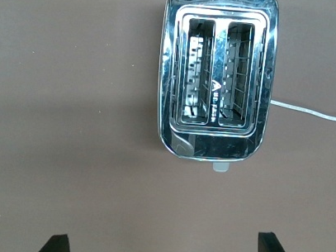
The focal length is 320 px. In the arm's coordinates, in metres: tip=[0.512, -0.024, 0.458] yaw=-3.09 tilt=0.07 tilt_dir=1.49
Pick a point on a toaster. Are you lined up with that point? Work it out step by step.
Toaster: at (218, 92)
Spot straight below the gripper: (177, 128)
Error right in the picture ≈ 0.058 m
Error up in the picture ≈ 0.049 m
Picture right, in the arm's axes = (cos(yaw), sin(yaw)) = (cos(-3.09), sin(-3.09)) = (-0.999, -0.052)
Picture up, in the arm's axes = (-sin(yaw), cos(yaw)) = (0.052, -0.999)
Move = error right · picture right + error up · picture up = 0.058 · (-0.999, -0.052) + 0.049 · (0.052, -0.999) = (-0.055, -0.052) m
Goal = tip + move = (0.512, -0.024) + (-0.055, -0.052) = (0.457, -0.076) m
Length of the move = √((-0.055)² + (-0.052)²) = 0.076 m
Lined up (within 0.02 m)? 0.076 ≥ 0.02, so no
